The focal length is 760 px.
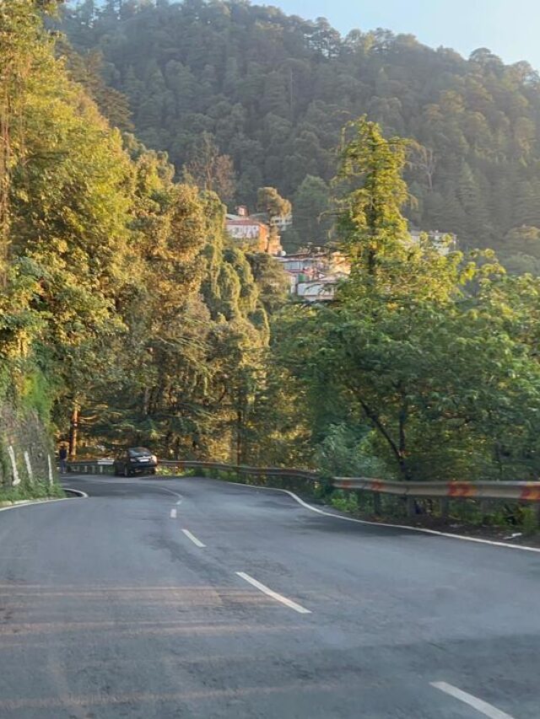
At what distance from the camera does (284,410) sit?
4622 cm

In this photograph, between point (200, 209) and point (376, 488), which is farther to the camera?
point (200, 209)

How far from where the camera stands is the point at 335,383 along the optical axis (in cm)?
1684

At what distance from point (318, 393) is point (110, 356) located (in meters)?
12.9

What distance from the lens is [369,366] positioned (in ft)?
52.7

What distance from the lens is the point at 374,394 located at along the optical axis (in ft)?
55.9

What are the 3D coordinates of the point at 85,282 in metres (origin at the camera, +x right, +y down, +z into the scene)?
(-5.62, -2.34, 23.16)

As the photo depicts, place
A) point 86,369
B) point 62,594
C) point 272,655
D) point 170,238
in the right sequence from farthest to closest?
point 170,238, point 86,369, point 62,594, point 272,655

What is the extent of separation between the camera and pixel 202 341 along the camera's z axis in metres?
44.9

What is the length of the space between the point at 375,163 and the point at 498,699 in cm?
2265

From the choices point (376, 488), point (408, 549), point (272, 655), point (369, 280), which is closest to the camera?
point (272, 655)

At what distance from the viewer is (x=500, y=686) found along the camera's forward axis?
15.8 feet

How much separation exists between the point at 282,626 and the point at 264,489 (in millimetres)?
23550

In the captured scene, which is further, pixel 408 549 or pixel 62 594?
pixel 408 549

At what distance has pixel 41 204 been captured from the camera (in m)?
22.0

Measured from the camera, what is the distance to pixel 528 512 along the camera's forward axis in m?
13.0

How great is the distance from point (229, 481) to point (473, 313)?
24.0 metres

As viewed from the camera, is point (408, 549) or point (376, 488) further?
point (376, 488)

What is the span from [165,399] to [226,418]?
4.54 meters

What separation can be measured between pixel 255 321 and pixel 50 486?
150 feet

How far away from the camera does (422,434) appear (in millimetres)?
16766

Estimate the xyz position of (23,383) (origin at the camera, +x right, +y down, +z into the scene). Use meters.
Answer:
(-8.33, 0.80, 25.64)

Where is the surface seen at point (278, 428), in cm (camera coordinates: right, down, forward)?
(50, 432, 4738)
